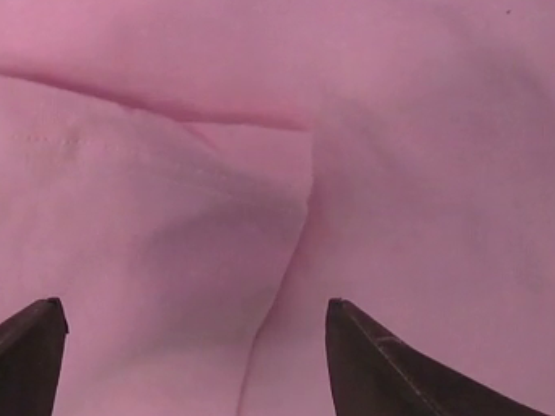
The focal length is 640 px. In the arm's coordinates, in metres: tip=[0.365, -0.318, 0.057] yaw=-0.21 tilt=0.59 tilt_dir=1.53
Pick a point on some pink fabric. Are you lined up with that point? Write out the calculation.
Pink fabric: at (491, 25)
Spot straight below the gripper: (212, 265)
Gap right in the picture ≈ 0.070 m
Gap up in the picture ≈ 0.065 m
Picture right, in the arm's axes = (cos(yaw), sin(yaw)) = (cos(-0.21), sin(-0.21)) = (0.978, -0.208)
Picture up, in the arm's axes = (-sin(yaw), cos(yaw)) = (0.208, 0.978)
Move = gap right × picture right + gap up × picture up = 0.070 × (0.978, -0.208) + 0.065 × (0.208, 0.978) = (0.082, 0.049) m
Target = tip + move = (0.365, -0.318) + (0.082, 0.049) = (0.447, -0.269) m
Length of the move = √(0.082² + 0.049²) = 0.096 m
Lined up (within 0.02 m)? 0.096 ≥ 0.02, so no
